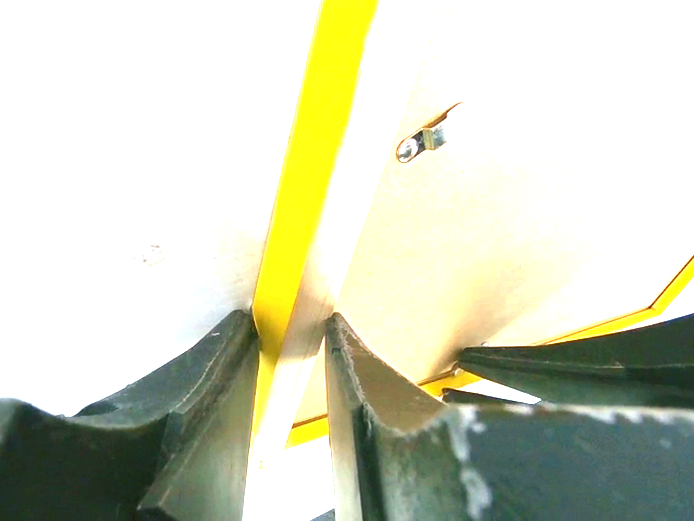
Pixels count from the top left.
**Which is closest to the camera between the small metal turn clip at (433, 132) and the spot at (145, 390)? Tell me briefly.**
The spot at (145, 390) is nearer.

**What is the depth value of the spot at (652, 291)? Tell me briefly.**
Roughly 335 mm from the viewpoint.

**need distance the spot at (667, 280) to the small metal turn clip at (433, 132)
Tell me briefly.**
Around 286 mm, point to point.

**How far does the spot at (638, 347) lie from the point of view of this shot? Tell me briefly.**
Its depth is about 167 mm.

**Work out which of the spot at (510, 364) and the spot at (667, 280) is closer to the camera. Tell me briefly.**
the spot at (510, 364)

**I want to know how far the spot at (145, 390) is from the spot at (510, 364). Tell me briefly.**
roughly 166 mm

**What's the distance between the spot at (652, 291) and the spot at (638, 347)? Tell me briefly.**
I get 199 mm.

